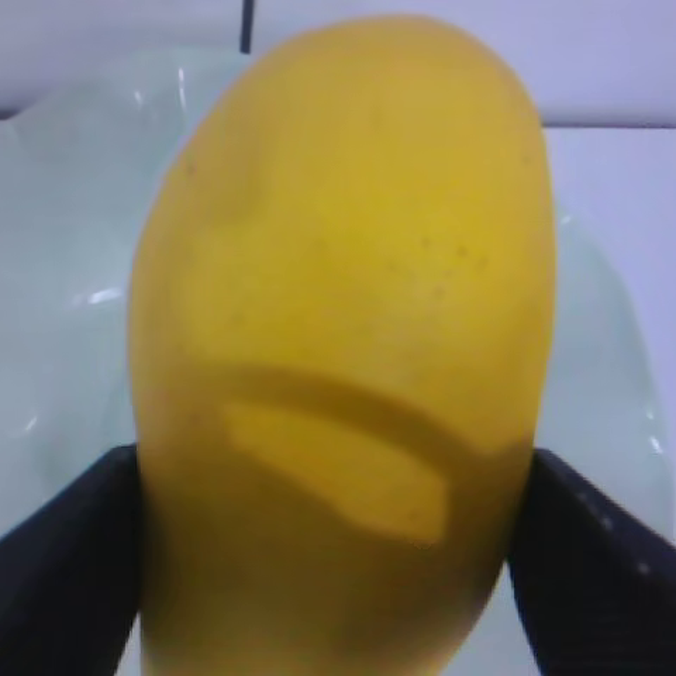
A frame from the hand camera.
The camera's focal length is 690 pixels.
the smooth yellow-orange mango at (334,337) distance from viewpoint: 8.1cm.
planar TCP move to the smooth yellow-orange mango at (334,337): 0.0cm right and 4.1cm up.
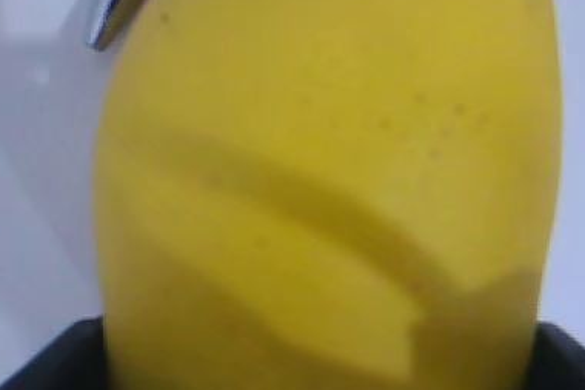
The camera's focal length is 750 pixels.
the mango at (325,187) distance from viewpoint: 8.1cm.
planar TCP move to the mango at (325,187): 0.1cm right and 4.2cm up.
